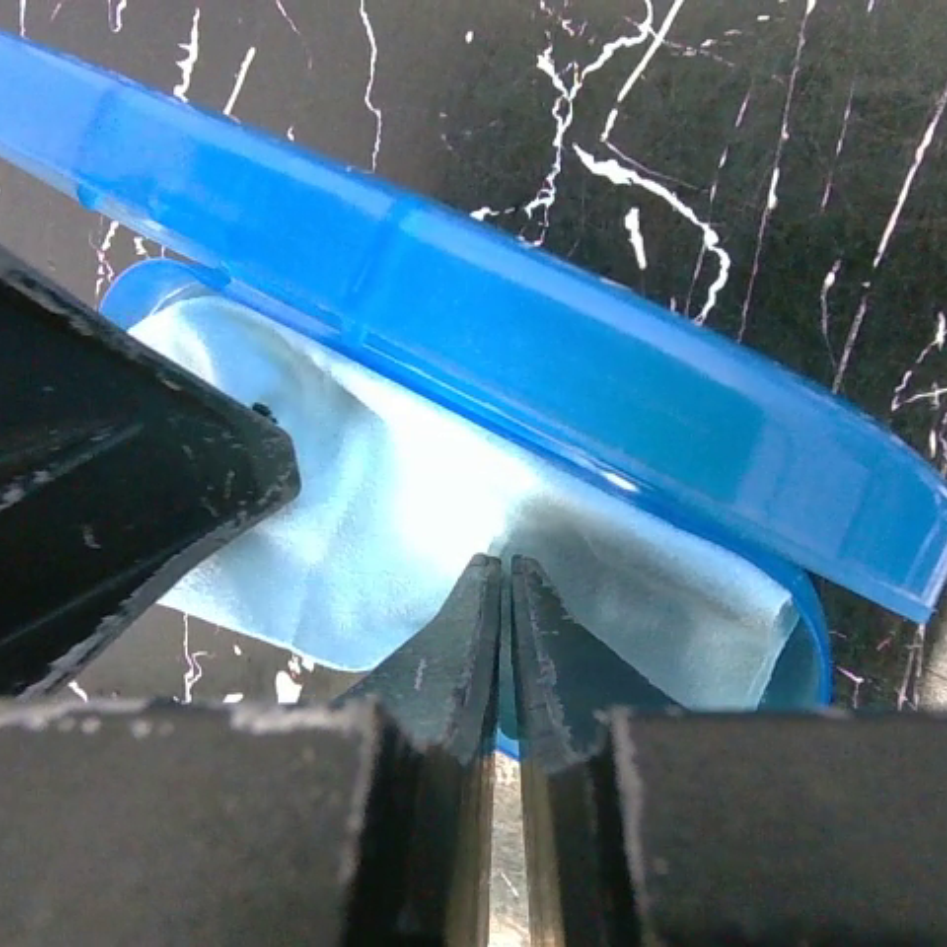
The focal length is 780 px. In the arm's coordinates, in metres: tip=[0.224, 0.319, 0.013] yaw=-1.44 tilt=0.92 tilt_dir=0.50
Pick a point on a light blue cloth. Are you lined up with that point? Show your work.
Light blue cloth: at (415, 492)
Where the gripper would land if lowered straight down: (518, 577)
Offset right in the image ≈ -0.013 m
Offset up in the image ≈ 0.018 m
Image right, in the arm's axes = (cos(yaw), sin(yaw)) = (cos(-1.44), sin(-1.44)) = (0.130, -0.991)
Image up, in the arm's axes = (-sin(yaw), cos(yaw)) = (0.991, 0.130)
Move = offset right · image right + offset up · image up = -0.013 · (0.130, -0.991) + 0.018 · (0.991, 0.130) = (0.016, 0.015) m
Target = tip + move = (0.224, 0.319) + (0.016, 0.015) = (0.240, 0.334) m
Distance to move = √(0.016² + 0.015²) = 0.022 m
Lined up (within 0.02 m)? 0.022 ≥ 0.02, so no
